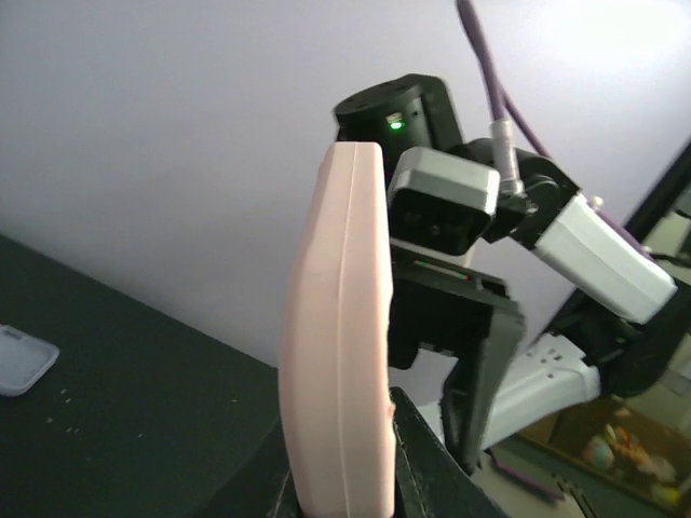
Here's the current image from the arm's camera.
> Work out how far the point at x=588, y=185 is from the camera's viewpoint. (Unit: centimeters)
The camera depth at the point at x=588, y=185 is 63 centimetres.
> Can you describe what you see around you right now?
A long pale pink piece stands out in the foreground, close to my camera. Behind it is a black and white robot arm with a purple cable, in front of a plain pale wall. A dark surface stretches off to the left with a small pale, translucent item and some specks on it.
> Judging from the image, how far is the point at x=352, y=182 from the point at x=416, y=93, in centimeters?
distance from the point at x=352, y=182 to the point at x=416, y=93 is roughly 19 centimetres
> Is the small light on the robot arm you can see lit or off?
It is lit green.
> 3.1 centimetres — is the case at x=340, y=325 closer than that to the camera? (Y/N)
N
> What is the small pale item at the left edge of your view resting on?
It is resting on the dark surface.
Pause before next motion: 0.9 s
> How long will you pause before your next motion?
I will pause for 0.9 s.
